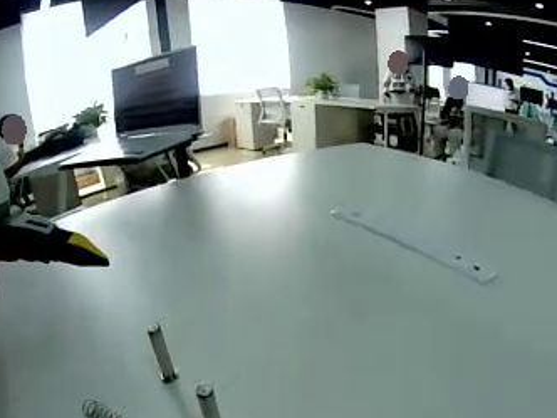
Operator: Can you tell how far the surface at (373, 338) is from the camera in inches? Return JSON.
Robot: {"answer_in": 12.6}
Operator: Estimate how far from the lens the surface at (99, 400) is. Use inches. Return JSON.
Robot: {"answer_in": 9.7}
Operator: Checking: how far is the surface at (292, 365) from my camera right now in inches? Return JSON.
Robot: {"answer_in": 11.4}
Operator: Tell me the distance from the viewpoint to the surface at (220, 155). Use inches. Return JSON.
Robot: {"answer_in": 181.8}
Operator: Work out which of the surface at (212, 150) and the surface at (388, 108) is closer to the camera. Return JSON.
Robot: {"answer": "surface at (388, 108)"}
